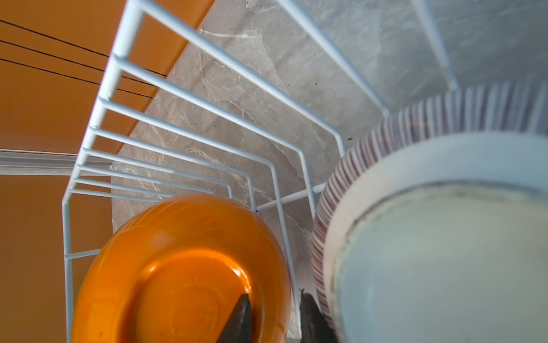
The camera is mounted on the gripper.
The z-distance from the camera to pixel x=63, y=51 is 13 in.
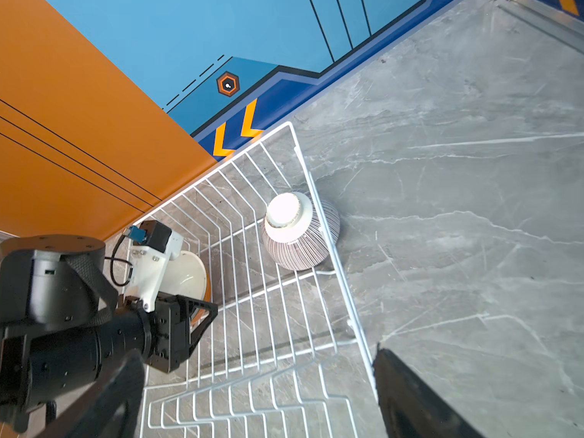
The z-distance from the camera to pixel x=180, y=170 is 24 in.
